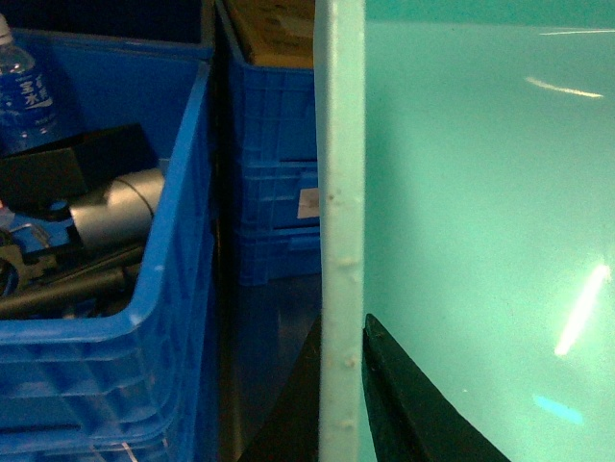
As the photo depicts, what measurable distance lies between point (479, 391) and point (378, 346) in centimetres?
8.4

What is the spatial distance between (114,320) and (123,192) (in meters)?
0.228

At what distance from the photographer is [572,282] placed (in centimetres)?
16.2

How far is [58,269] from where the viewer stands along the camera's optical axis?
0.423 metres

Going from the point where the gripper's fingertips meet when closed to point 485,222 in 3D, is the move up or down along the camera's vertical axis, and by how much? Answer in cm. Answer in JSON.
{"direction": "up", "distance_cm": 2.9}

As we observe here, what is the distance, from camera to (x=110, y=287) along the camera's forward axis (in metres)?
0.407

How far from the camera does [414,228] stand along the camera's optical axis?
0.147 metres

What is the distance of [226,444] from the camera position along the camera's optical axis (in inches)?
25.33

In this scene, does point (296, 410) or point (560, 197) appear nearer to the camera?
point (296, 410)

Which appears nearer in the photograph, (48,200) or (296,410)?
(296,410)

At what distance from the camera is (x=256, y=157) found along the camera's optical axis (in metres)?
0.603

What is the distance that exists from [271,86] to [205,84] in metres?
0.093

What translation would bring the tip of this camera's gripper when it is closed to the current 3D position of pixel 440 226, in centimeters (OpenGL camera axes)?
(3.9, 2.7, -4.9)

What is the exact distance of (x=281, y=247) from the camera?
749mm

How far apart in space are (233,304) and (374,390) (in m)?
0.740

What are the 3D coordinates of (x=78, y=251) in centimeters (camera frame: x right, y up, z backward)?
(-25.6, -1.3, -42.3)

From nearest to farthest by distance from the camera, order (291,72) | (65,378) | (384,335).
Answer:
(384,335) < (65,378) < (291,72)

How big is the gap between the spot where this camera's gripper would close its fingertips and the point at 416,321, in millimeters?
54

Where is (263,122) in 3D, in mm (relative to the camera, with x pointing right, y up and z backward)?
(-75, 169, -568)

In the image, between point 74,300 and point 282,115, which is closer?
point 74,300

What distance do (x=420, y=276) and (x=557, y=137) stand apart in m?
0.087

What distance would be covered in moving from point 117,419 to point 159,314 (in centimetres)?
9.7

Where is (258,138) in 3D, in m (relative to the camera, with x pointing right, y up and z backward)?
(-0.085, 0.151, -0.583)

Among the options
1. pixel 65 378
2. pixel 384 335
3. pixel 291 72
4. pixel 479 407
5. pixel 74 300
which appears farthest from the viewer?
pixel 291 72

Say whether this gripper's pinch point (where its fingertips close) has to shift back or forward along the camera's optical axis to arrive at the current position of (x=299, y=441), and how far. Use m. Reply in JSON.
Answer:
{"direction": "back", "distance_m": 0.038}

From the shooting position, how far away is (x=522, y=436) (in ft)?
0.480

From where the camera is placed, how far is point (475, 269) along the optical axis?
0.152 metres
